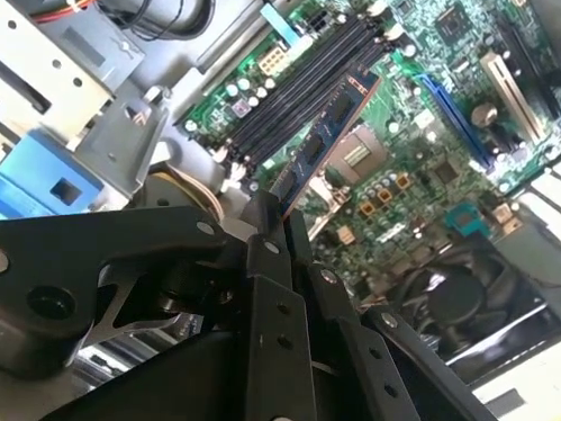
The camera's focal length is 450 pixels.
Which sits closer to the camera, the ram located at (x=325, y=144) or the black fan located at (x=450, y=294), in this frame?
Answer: The ram.
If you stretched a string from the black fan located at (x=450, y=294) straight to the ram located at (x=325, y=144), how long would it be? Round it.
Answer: About 0.24 m.
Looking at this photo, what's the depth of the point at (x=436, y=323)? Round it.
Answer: About 0.33 m.
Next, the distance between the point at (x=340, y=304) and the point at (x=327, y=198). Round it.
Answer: About 0.28 m.
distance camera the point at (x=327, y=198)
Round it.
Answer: About 0.38 m.
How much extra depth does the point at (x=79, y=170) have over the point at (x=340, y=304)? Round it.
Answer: About 0.09 m.
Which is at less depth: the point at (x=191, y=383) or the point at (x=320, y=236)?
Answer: The point at (x=191, y=383).
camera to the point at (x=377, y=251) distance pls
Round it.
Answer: About 0.42 m.
